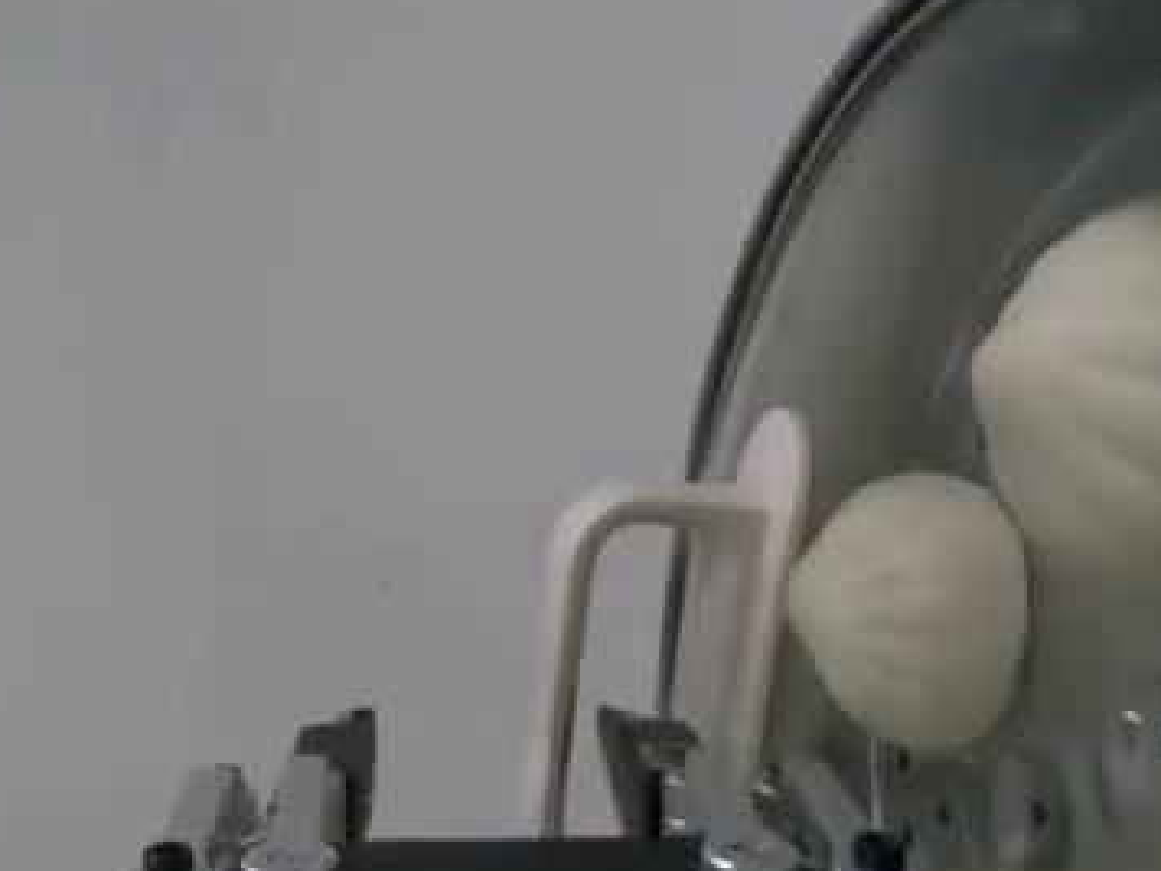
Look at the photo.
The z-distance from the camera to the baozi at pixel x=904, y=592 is 0.291 m.
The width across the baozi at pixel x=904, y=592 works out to 0.062 m.
